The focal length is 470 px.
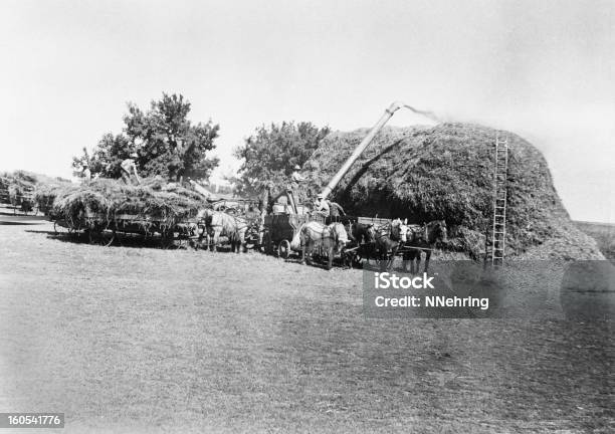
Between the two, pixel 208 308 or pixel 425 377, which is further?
pixel 208 308

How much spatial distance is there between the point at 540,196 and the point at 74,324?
12304 mm

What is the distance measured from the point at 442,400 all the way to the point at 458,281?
28.5ft

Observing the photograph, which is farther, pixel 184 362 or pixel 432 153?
pixel 432 153

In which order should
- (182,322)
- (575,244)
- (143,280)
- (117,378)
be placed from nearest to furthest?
(117,378) < (182,322) < (143,280) < (575,244)

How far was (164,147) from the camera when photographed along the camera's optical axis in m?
37.7

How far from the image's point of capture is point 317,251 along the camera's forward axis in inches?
618

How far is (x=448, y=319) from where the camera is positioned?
845cm

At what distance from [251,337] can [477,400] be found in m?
2.95

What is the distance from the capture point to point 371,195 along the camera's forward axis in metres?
18.0

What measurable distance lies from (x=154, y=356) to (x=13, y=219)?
2358 centimetres

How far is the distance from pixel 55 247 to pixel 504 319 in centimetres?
1248

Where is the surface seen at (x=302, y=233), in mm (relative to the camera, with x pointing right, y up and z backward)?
(-147, -538, -15102)

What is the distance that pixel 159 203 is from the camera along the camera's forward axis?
1516 cm

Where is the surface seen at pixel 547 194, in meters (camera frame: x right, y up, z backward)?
(6.94, 0.65, -13.47)

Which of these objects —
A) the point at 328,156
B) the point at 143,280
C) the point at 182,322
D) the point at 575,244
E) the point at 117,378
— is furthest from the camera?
the point at 328,156

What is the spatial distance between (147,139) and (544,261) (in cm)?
3226

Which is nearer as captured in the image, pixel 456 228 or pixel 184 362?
pixel 184 362

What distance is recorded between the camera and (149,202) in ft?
50.0

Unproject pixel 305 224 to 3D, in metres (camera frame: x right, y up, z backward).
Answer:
(-0.05, -0.24, -15.08)

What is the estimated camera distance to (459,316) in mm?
8750

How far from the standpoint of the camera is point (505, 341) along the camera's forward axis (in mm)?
7031

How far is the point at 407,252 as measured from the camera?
1374cm
